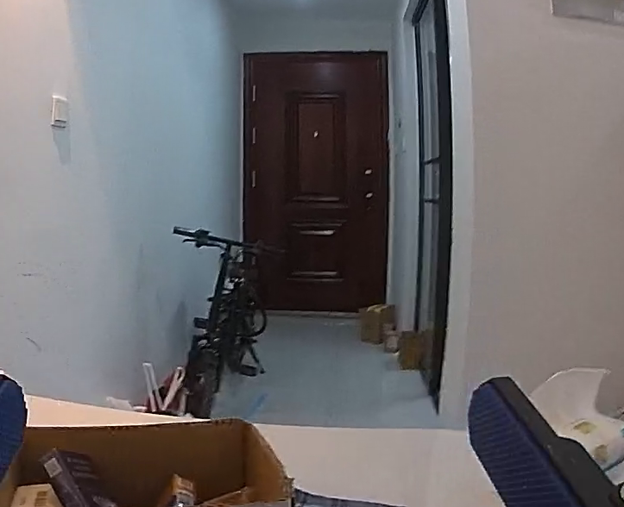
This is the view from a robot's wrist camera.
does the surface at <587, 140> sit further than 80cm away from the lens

Yes

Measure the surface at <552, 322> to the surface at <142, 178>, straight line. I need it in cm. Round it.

The distance is about 170cm.

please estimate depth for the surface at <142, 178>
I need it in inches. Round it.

Approximately 85in.

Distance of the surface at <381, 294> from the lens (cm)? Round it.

436cm.

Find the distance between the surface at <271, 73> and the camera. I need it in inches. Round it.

Somewhere near 166in.

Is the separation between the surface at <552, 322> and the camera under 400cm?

Yes

